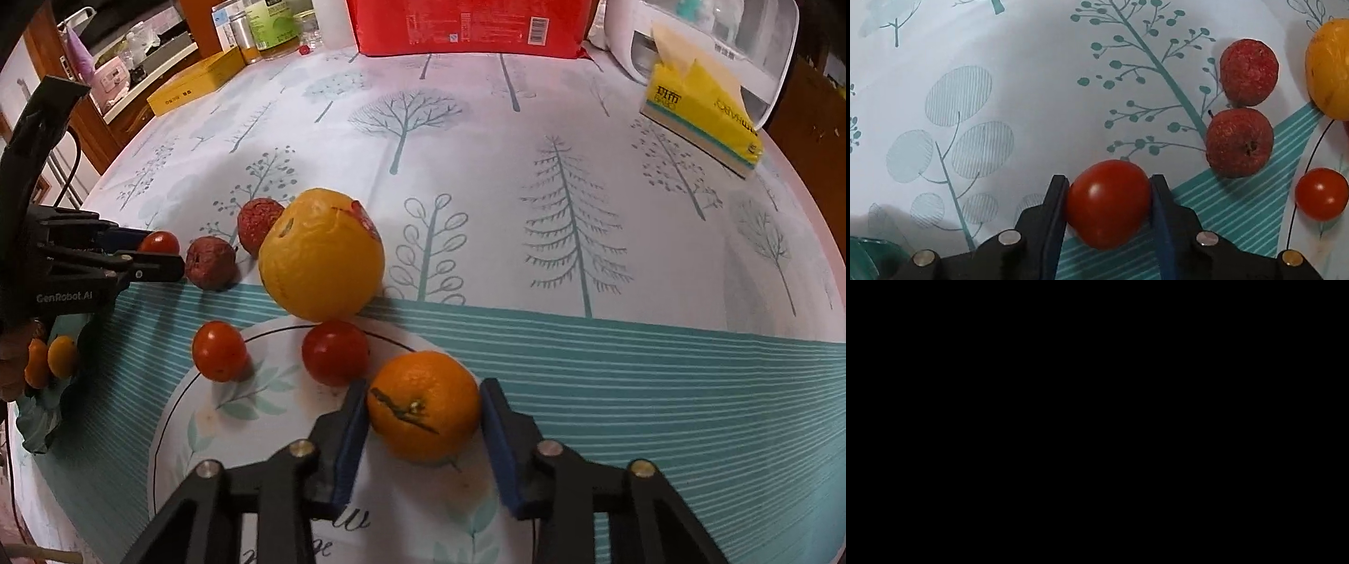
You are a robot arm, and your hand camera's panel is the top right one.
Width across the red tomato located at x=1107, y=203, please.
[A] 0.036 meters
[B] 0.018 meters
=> [A] 0.036 meters
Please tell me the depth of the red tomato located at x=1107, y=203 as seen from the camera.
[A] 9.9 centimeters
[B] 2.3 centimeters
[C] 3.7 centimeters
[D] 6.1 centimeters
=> [A] 9.9 centimeters
